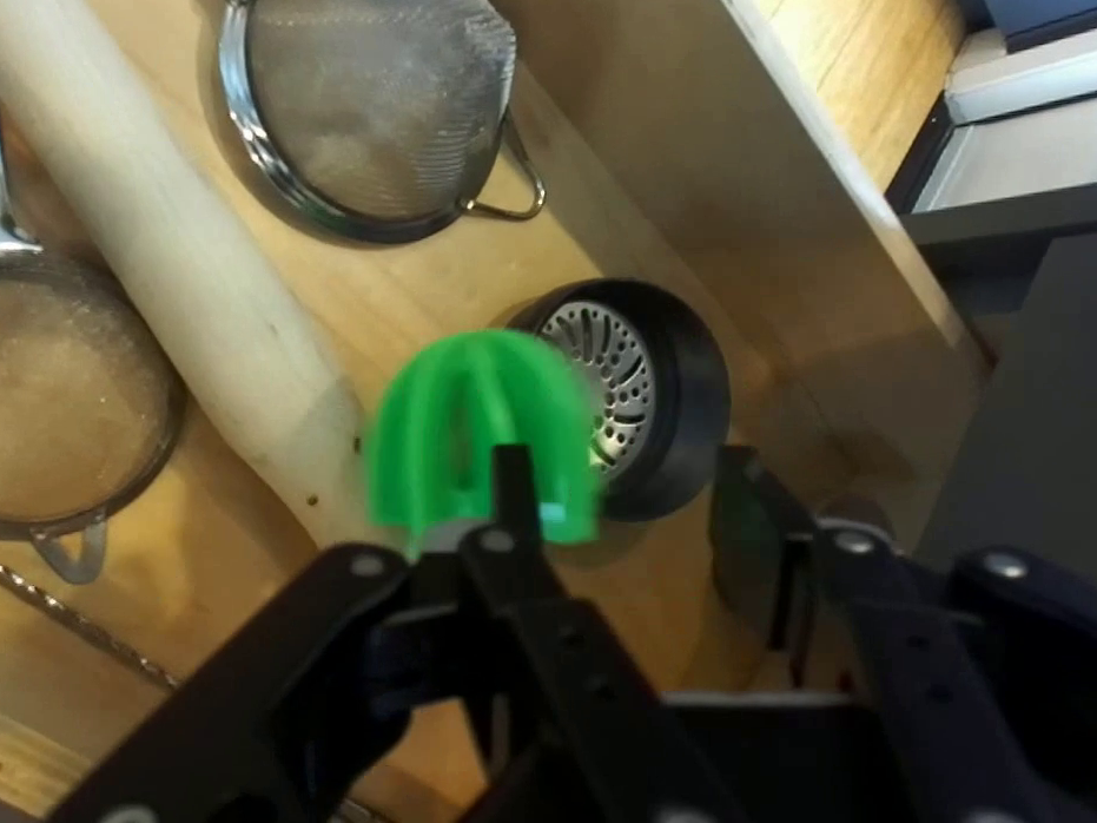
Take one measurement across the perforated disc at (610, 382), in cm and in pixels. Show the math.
Physical size ≈ 5.9 cm
Edge pixels: (578, 302), (639, 452)
Apparent size = √((639 - 578)² + (452 - 302)²) = 162 px
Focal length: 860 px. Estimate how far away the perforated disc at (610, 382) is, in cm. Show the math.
Depth = focal length × physical size / apparent size = 860 × 5.9 / 162 = 31.3 cm
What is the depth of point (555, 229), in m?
0.313
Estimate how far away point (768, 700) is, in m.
0.096
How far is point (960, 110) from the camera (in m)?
0.503
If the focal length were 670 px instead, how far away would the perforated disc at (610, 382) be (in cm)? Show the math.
Depth = focal length × physical size / apparent size = 670 × 5.9 / 162 = 24.4 cm
